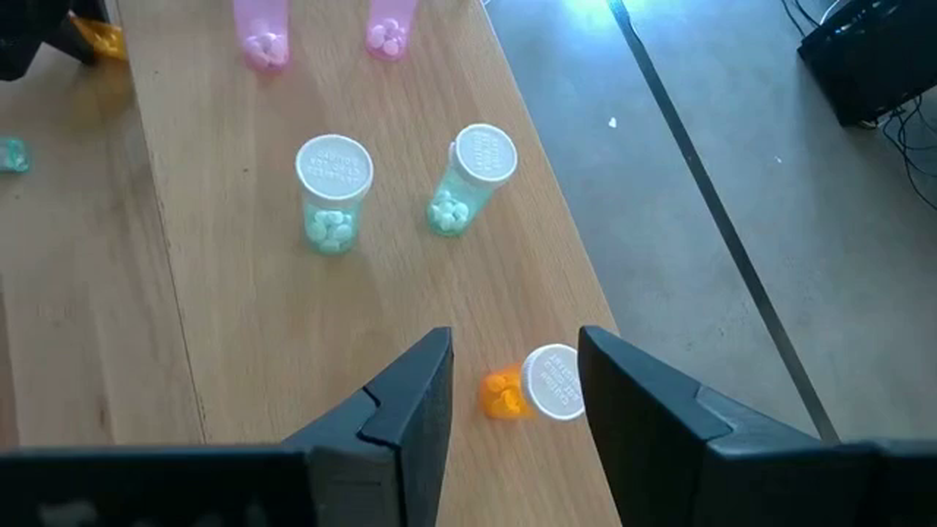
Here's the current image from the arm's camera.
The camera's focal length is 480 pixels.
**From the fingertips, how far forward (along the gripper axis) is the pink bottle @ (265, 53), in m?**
0.155

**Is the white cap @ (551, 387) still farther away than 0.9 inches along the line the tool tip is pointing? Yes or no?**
Yes.

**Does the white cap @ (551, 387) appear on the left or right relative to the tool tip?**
right

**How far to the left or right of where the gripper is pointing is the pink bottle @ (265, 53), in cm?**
left: 11.5

